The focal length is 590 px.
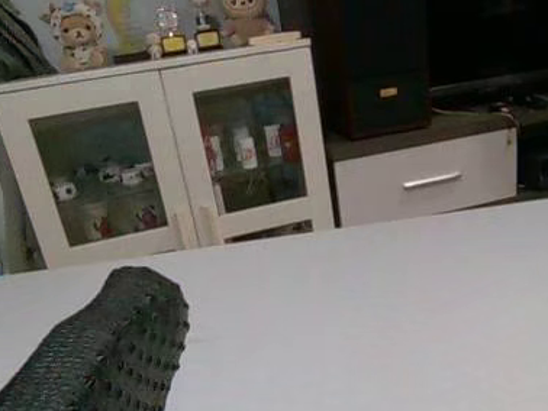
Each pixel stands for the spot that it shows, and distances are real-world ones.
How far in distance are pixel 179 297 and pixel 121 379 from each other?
0.079 ft

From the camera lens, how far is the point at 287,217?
1328 mm

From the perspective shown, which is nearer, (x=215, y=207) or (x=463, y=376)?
(x=463, y=376)

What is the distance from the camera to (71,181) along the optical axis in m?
1.276

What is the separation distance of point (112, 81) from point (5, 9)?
0.358 meters

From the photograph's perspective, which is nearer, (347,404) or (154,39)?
(347,404)

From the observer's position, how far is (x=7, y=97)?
1.191 meters

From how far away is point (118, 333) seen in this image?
0.079 m

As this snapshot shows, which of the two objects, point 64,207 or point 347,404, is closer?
point 347,404

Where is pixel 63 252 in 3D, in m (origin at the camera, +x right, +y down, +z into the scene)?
(-0.437, 0.102, 1.271)

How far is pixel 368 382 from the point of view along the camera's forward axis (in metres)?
0.374

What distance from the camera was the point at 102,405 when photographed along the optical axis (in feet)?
0.238

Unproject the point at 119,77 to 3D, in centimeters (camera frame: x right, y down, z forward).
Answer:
(-30.1, -25.1, 121.6)

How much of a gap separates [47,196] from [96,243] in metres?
0.135

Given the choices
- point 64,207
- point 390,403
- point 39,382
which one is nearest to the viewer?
point 39,382

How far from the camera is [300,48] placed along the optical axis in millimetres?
1249

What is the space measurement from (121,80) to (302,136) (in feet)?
1.261

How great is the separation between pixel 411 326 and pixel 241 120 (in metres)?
0.919

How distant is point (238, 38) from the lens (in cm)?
143.9

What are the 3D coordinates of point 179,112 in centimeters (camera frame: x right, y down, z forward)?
(-19.1, -19.0, 124.7)

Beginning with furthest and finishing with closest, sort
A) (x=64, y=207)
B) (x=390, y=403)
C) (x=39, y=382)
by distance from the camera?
(x=64, y=207), (x=390, y=403), (x=39, y=382)

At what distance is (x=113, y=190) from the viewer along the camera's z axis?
129.1cm

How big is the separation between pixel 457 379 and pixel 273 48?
0.993m
